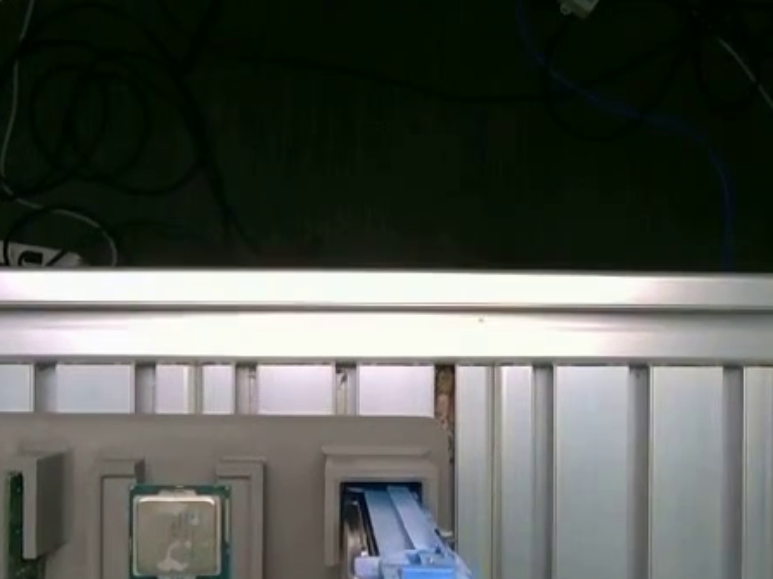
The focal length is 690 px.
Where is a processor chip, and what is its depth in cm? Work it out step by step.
Location: (178, 521)
Edge pixels: (132, 536), (225, 536)
Span in pixels = 225 - 132 = 93 px
Actual span: about 3.4 cm
Distance from the camera = focal length * actual span / span in pixels = 690 * 3.4 / 93 = 25.2 cm
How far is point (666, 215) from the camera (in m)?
1.119
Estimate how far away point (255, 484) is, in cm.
25.4
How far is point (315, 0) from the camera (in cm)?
109.1
